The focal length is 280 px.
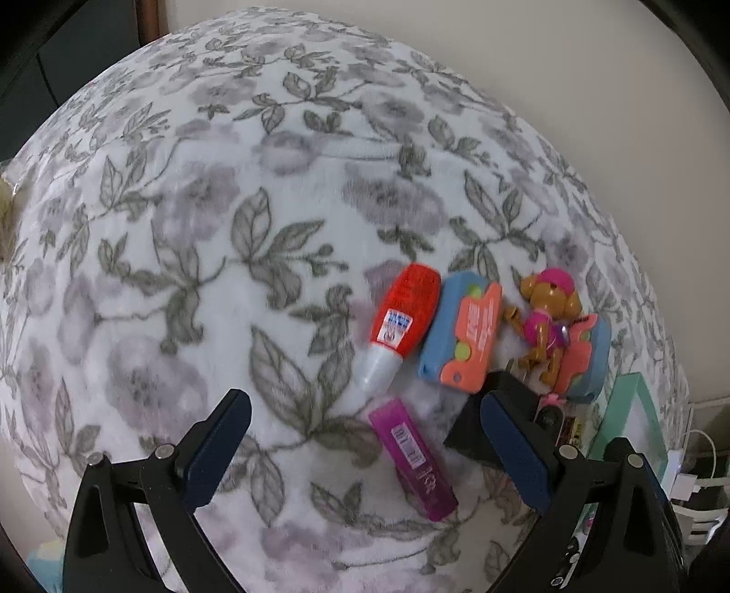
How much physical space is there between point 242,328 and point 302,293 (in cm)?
3.8

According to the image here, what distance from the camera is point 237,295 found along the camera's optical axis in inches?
5.62

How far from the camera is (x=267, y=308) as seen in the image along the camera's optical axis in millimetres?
145

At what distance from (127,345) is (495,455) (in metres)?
0.21

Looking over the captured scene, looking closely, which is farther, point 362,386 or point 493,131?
point 493,131

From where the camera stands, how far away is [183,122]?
0.534ft

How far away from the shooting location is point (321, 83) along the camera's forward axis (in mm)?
202

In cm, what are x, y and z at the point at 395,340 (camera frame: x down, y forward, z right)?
(1.3, 13.6, 1.5)

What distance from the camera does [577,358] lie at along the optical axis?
0.16 m

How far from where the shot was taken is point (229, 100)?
0.18 metres

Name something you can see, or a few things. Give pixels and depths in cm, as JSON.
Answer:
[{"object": "floral blanket", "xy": [228, 228], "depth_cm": 15.0}, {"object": "red glue bottle", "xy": [404, 319], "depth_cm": 13.9}, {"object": "magenta tube", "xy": [413, 456], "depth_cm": 13.2}]

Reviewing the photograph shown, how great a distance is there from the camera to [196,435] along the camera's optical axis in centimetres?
7.1

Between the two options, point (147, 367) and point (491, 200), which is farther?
point (491, 200)

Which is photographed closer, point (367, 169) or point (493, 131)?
point (367, 169)

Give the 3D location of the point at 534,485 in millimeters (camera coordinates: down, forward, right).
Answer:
(51, 60, 51)

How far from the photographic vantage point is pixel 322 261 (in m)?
0.16

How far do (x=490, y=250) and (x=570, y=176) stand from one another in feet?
0.74

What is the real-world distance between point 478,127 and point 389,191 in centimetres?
16.2
